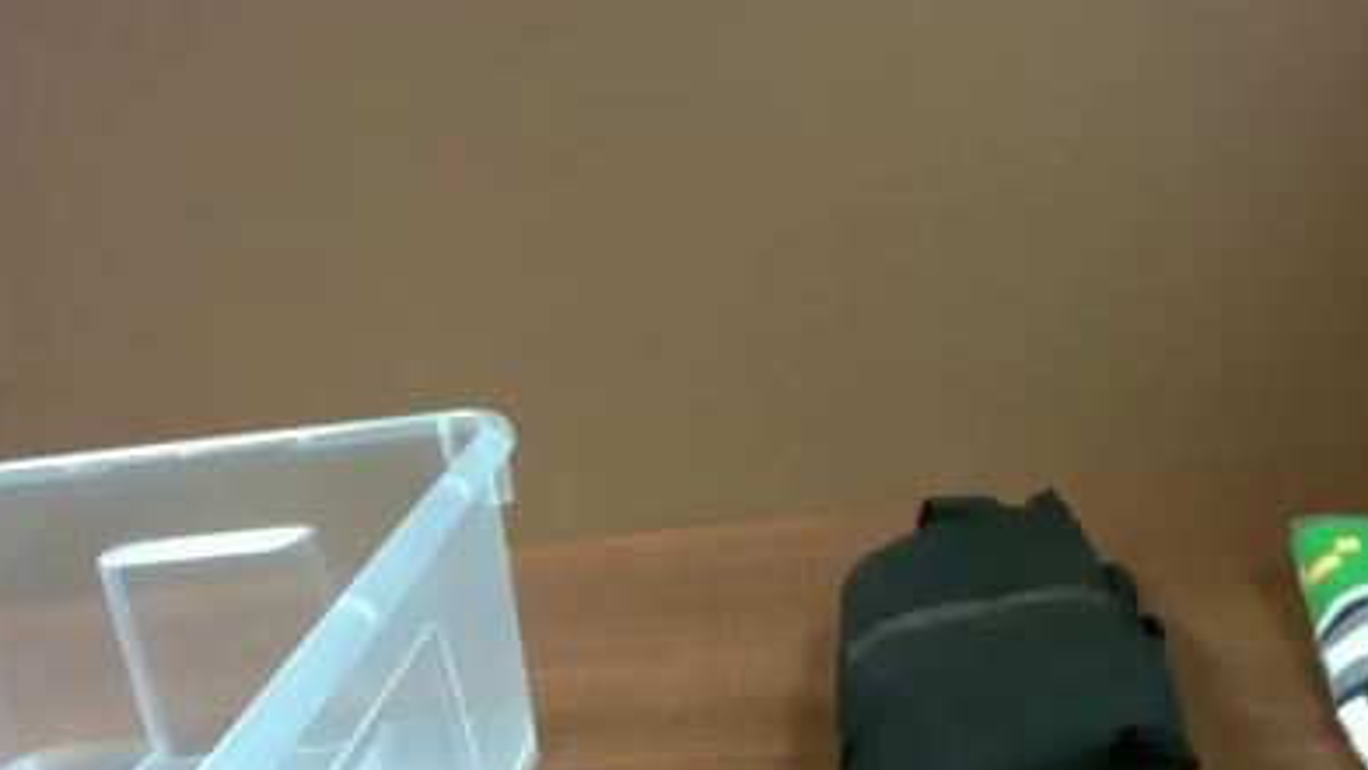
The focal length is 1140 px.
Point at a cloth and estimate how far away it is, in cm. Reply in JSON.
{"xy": [1016, 747], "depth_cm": 32.1}
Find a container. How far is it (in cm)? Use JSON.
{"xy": [96, 680], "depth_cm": 47.9}
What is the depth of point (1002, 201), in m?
0.557
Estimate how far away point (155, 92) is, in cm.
54.2
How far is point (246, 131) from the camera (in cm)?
55.0
